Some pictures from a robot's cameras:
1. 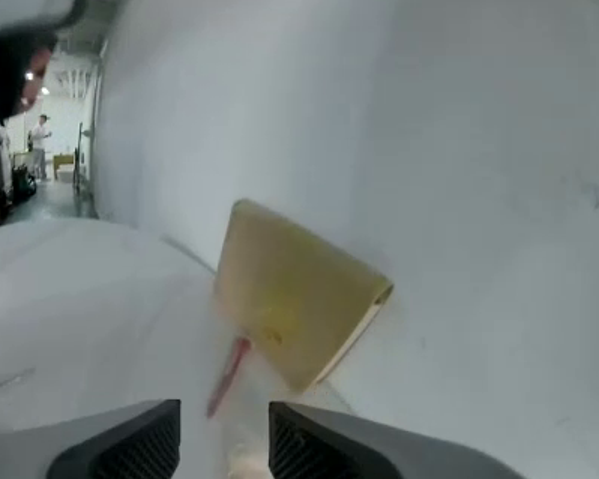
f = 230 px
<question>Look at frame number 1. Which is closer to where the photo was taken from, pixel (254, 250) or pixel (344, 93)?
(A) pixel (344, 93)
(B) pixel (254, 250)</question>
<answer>A</answer>
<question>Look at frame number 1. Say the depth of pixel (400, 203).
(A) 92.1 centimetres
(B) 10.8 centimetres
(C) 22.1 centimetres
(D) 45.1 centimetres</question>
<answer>C</answer>
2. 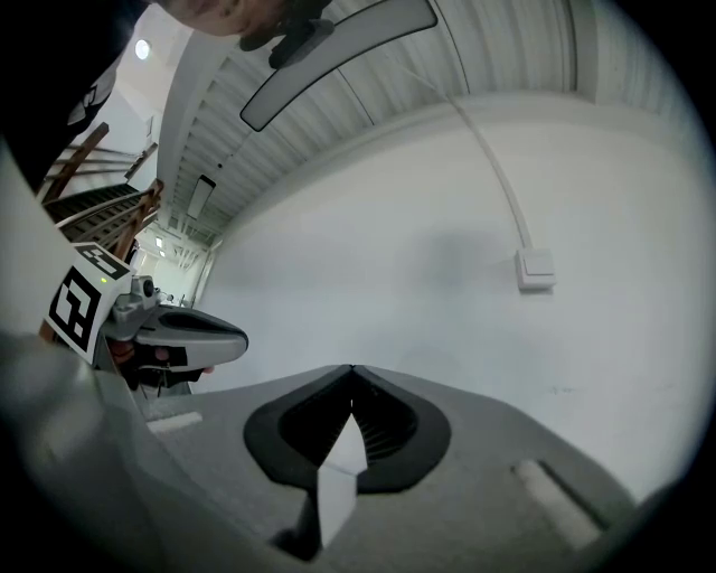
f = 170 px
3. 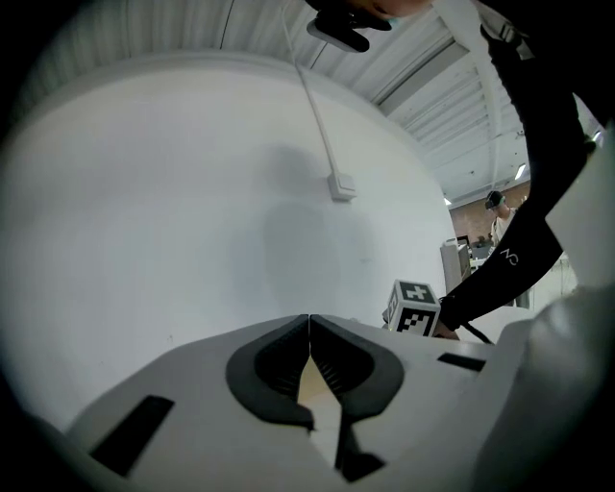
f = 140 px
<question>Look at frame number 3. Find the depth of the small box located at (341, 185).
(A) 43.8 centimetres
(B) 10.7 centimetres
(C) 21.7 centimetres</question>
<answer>A</answer>
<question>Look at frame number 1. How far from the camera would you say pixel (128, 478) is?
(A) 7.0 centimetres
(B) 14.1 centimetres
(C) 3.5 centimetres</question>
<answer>C</answer>
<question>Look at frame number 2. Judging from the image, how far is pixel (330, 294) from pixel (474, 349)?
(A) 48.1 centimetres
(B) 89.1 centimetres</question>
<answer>A</answer>
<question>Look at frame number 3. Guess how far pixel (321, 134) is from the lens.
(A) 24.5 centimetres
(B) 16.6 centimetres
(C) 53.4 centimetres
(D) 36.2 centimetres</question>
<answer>C</answer>
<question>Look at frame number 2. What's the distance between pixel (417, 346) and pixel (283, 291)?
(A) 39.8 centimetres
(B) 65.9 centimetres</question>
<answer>B</answer>
